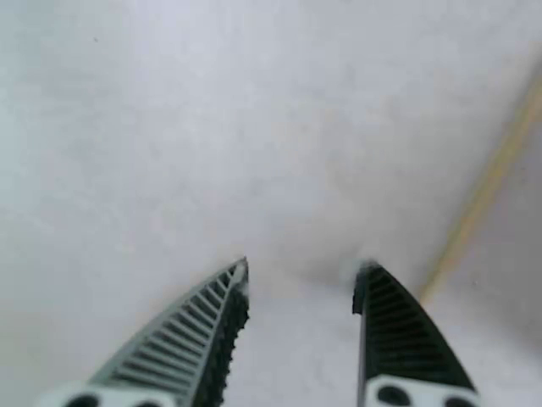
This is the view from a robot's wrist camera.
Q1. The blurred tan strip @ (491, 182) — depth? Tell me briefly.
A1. Depth: 0.116 m.

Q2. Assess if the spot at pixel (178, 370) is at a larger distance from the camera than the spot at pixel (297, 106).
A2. nope

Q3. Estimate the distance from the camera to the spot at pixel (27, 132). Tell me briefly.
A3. Approximately 0.124 m.

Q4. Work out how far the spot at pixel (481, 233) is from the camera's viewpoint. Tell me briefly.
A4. Close to 0.119 m.

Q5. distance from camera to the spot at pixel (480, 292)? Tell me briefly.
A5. 0.123 m from the camera.

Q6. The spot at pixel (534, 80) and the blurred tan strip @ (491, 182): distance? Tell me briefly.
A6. That's roughly 0.031 m.

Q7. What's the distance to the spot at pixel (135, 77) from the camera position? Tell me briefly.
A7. I'd say 0.117 m.

